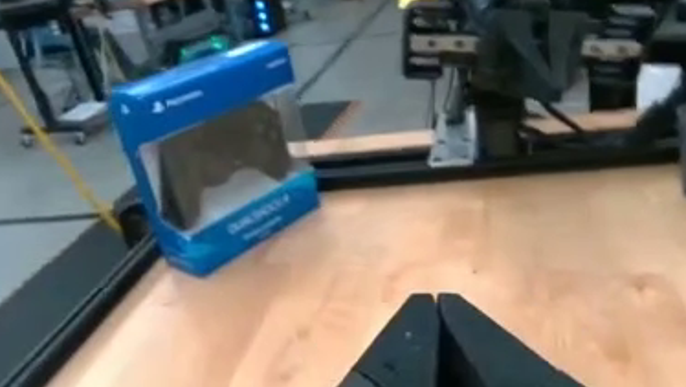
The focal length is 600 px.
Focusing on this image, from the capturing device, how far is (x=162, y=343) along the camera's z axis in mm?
498

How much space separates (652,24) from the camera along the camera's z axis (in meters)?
0.422

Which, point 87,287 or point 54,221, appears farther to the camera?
point 54,221

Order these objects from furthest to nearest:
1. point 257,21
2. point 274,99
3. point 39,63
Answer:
1. point 257,21
2. point 39,63
3. point 274,99

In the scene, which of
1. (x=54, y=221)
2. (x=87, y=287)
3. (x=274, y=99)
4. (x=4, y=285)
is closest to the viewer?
(x=274, y=99)

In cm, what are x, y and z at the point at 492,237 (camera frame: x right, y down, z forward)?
(14.0, 4.2, 54.9)

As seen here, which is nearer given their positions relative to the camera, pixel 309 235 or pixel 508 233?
pixel 508 233

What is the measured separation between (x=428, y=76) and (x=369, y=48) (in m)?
4.990

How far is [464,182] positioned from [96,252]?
234.9 cm

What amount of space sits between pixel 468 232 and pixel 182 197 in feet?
0.907

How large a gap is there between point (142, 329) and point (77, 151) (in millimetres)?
4033

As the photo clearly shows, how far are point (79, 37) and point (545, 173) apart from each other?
452.7 centimetres

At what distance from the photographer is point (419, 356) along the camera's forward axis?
7.8cm

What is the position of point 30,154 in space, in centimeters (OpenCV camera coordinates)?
(-220.0, -26.5, 432.7)

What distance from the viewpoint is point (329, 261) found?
569 millimetres

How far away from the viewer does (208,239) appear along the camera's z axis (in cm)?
58.3

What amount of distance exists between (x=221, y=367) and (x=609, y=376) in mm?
280

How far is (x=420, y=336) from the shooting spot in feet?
0.281

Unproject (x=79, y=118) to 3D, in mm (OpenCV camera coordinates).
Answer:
(-1899, -538, 4444)

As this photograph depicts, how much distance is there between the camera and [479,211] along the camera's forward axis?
1.965ft

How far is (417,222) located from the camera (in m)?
0.605

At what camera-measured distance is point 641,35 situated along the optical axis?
42.9 centimetres

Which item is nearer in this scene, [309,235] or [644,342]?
[644,342]
